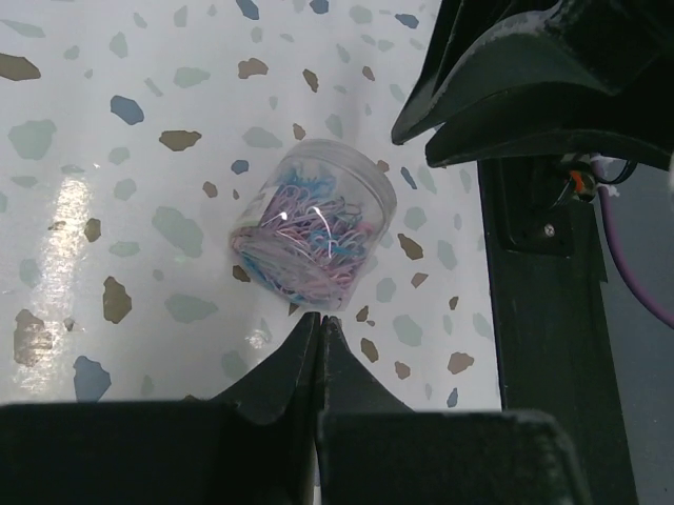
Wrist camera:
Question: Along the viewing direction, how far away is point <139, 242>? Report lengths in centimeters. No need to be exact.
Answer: 18 cm

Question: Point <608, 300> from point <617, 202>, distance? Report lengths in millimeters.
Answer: 101 mm

